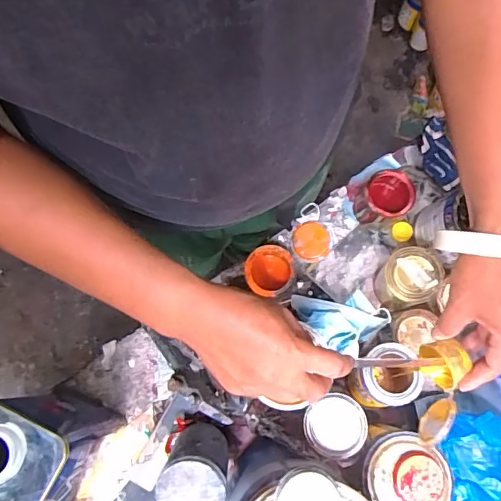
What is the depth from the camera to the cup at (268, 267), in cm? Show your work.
Edge pixels: (268, 244), (268, 297)
Real span across the line of sight ≈ 7.8 cm
Span in pixels = 297 − 244 = 53 px
Focal length ≈ 470 px
Distance from the camera = focal length × real span / span in pixels = 470 × 7.8 / 53 = 69.2 cm
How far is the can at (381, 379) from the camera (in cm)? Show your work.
Edge pixels: (346, 380), (425, 380)
Real span across the line of sight ≈ 10.1 cm
Span in pixels = 425 − 346 = 79 px
Distance from the camera = focal length × real span / span in pixels = 470 × 10.1 / 79 = 60.1 cm
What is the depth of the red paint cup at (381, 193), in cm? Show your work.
Edge pixels: (352, 206), (415, 186)
Real span across the line of sight ≈ 10.0 cm
Span in pixels = √((415 − 352)² + (206 − 186)²) = 66 px
Distance from the camera = focal length × real span / span in pixels = 470 × 10.0 / 66 = 71.2 cm
